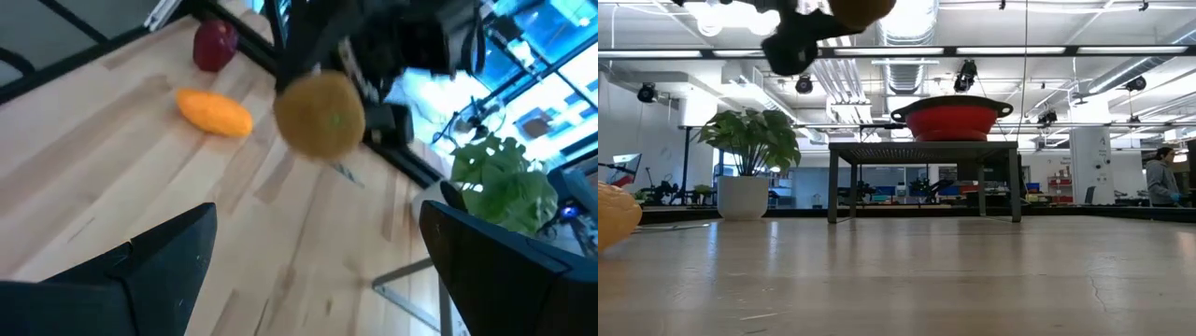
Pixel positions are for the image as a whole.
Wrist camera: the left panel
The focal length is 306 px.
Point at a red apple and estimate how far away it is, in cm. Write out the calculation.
Location: (215, 46)
Opposite edges: (208, 71), (221, 20)
Span in the image = sqrt((221 - 208)^2 + (71 - 20)^2) = 53 px
Actual span ≈ 8.2 cm
Distance from the camera = focal length * actual span / span in the image = 306 * 8.2 / 53 = 47.3 cm
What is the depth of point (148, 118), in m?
0.41
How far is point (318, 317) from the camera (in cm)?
38.1
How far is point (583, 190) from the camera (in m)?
2.76
